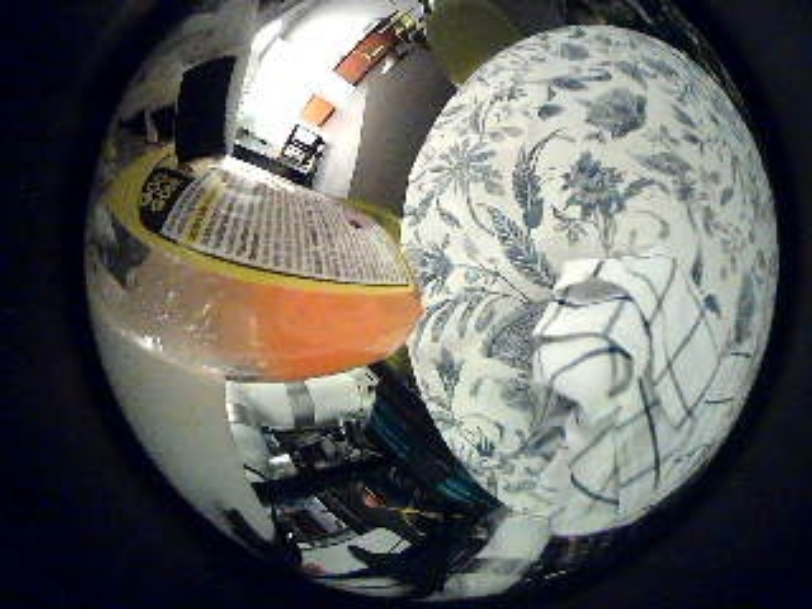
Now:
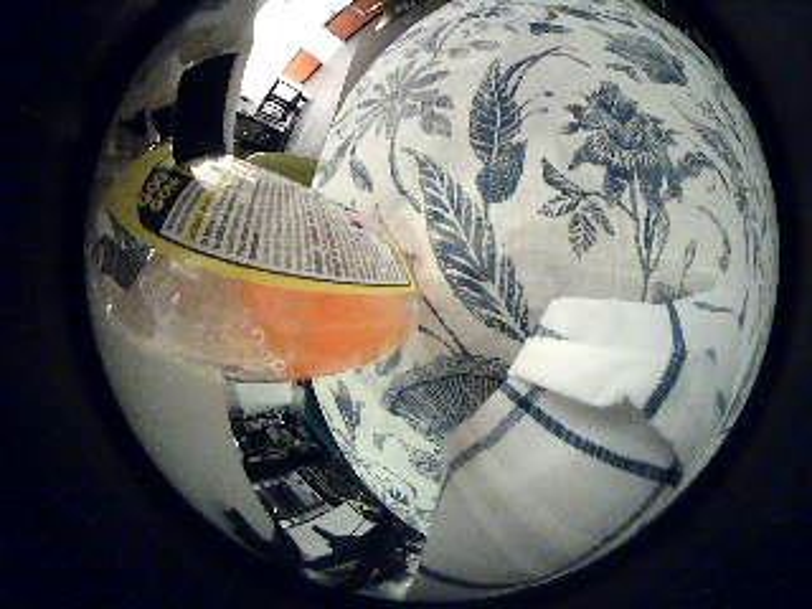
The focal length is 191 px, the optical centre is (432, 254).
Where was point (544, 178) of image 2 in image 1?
[553, 215]
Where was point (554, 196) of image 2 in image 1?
[559, 222]
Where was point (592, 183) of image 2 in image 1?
[575, 214]
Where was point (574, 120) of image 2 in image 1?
[566, 183]
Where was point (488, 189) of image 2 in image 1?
[528, 222]
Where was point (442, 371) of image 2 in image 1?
[518, 314]
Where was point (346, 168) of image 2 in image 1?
[434, 213]
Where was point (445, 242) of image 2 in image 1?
[511, 249]
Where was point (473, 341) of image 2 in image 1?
[532, 294]
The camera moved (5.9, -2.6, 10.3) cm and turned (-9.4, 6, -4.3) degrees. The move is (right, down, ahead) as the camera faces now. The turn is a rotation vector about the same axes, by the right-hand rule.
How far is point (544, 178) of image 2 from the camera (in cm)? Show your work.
Same point in image 1: (553, 215)
Lens distortion: too large to triangulate
Depth by eye ≈ 7.9 cm
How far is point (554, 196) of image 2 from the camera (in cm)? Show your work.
Same point in image 1: (559, 222)
Lens distortion: too large to triangulate
Depth by eye ≈ 7.6 cm
